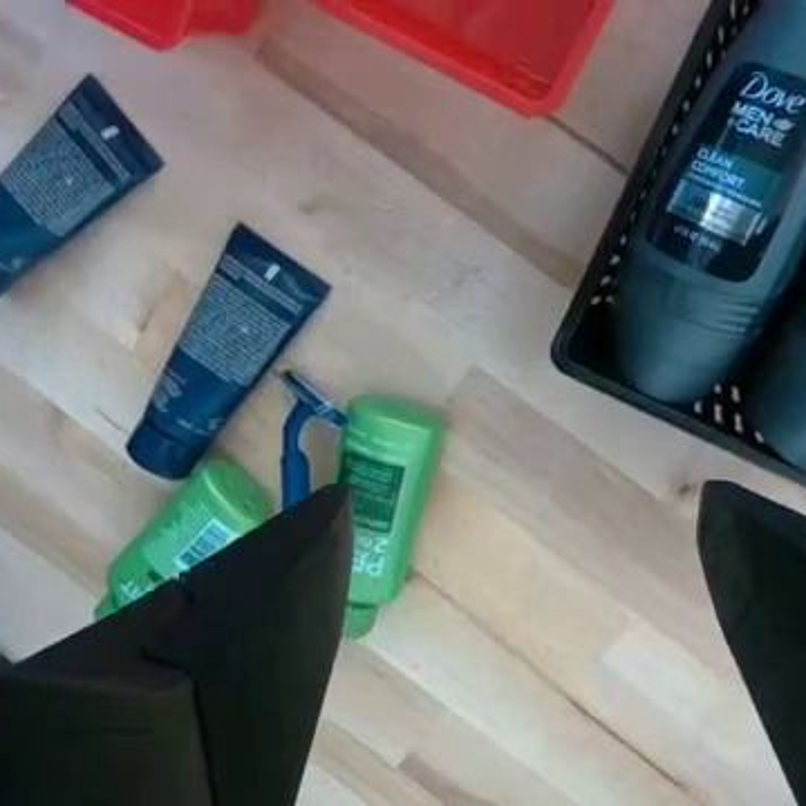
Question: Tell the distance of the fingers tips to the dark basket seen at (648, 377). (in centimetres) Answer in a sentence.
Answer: The distance from the fingertips to the dark basket seen at (648, 377) is 11.6 cm.

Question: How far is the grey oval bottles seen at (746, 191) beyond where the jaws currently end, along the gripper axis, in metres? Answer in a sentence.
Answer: The forward distance from the fingertips along the approach axis to the grey oval bottles seen at (746, 191) is 0.095 m.

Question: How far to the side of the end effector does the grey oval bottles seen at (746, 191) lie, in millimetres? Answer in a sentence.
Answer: The horizontal offset in the image from the tool tip to the grey oval bottles seen at (746, 191) is 58 mm to the right.

